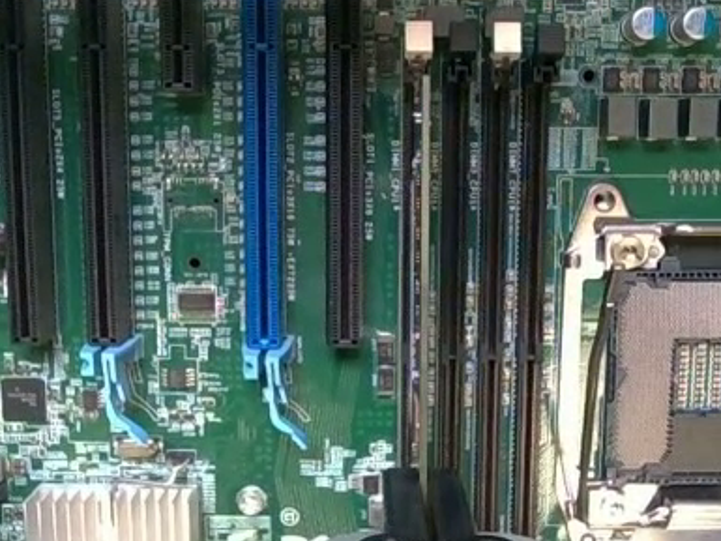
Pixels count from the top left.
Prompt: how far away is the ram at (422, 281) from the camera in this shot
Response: 19.4 cm

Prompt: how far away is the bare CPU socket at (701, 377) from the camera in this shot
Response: 20.0 cm

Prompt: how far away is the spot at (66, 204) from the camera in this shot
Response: 19.4 cm

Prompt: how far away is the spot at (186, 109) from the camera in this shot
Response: 19.0 cm

